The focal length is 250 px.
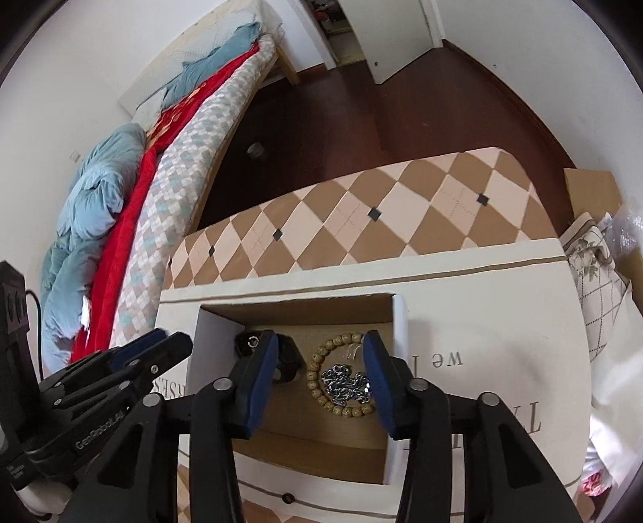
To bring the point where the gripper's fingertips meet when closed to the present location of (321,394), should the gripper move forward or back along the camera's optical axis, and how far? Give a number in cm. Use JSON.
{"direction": "forward", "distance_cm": 7.2}

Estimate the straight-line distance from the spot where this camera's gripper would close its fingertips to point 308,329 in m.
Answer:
0.11

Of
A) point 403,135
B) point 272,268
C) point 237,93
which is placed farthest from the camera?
point 403,135

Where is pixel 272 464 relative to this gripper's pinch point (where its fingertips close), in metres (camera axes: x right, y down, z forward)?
(-0.034, 0.093, 0.001)

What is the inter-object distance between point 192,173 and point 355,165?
61.9 centimetres

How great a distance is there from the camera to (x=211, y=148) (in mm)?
610

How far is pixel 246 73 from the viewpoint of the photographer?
0.81 metres

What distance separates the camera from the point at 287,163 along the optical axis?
108.8cm

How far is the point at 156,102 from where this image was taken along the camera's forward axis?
1.27m

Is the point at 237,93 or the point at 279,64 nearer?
the point at 237,93

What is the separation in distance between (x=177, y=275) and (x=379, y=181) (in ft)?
1.12

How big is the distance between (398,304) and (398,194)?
0.16 m

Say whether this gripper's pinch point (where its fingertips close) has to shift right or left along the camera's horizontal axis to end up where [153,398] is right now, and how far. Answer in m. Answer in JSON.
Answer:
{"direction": "left", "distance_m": 0.060}

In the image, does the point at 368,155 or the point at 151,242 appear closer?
the point at 151,242

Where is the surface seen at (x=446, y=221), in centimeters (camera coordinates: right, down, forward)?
(12.4, -5.2, 21.8)

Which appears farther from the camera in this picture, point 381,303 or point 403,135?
point 403,135

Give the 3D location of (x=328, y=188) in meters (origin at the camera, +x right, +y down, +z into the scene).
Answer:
(0.010, -0.106, 0.295)

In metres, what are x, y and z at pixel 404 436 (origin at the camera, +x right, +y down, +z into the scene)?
(0.027, 0.053, 0.064)

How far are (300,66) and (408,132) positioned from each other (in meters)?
1.25

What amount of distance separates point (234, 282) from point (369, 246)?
0.560ft

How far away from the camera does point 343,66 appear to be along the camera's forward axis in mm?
1383

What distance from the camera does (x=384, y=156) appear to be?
873mm

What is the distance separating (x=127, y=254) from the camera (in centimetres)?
44.5

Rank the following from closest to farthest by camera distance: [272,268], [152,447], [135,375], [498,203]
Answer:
[152,447], [135,375], [498,203], [272,268]

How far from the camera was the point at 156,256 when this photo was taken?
0.44m

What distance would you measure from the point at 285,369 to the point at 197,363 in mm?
83

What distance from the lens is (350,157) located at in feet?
3.08
